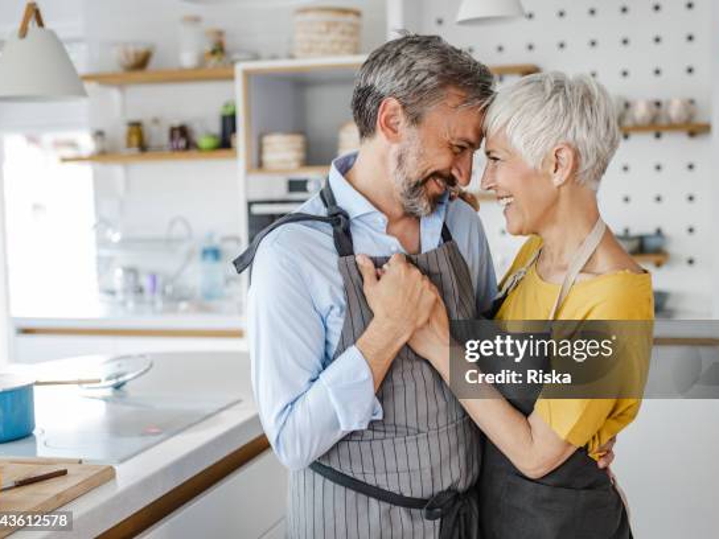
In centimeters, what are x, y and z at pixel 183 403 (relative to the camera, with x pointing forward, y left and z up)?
(215, 41, -31)

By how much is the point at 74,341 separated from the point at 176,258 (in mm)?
780

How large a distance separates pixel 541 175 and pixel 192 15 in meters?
3.89

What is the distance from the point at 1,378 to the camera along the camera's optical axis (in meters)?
1.82

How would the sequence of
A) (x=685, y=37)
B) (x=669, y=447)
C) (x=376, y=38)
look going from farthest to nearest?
(x=376, y=38), (x=685, y=37), (x=669, y=447)

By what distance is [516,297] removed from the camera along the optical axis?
1663 millimetres

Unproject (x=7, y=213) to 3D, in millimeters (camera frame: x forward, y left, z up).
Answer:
(5772, 2181, 348)

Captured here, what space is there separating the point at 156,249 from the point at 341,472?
383cm

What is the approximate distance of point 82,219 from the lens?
569cm

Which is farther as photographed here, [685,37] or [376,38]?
[376,38]

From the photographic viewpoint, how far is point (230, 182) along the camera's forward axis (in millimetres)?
5123

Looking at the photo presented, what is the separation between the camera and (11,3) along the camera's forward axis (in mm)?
5355

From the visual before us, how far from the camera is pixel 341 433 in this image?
148cm

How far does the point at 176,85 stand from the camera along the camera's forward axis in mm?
5133

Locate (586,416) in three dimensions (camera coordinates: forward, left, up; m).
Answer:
(1.40, -0.35, -0.22)

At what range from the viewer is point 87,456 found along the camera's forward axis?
1.68 m

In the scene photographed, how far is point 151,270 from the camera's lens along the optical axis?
5249 millimetres

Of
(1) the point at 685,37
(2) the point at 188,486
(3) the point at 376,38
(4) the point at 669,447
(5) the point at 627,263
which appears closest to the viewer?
(5) the point at 627,263

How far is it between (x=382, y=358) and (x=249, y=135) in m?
3.18

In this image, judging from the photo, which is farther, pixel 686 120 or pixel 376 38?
pixel 376 38

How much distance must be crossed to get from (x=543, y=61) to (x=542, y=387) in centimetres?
294

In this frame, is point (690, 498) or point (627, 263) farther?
point (690, 498)

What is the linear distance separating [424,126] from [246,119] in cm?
303
